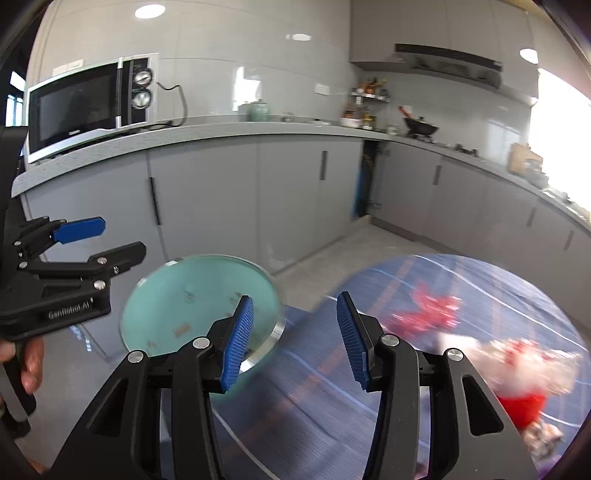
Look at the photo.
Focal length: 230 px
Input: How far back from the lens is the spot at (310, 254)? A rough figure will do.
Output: 135 cm
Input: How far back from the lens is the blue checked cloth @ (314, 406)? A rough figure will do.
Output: 15 cm
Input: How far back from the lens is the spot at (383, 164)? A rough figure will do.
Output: 163 cm
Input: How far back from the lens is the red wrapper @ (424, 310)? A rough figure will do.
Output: 21 cm
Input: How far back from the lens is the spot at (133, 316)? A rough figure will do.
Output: 24 cm
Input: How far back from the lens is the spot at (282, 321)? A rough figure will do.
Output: 25 cm
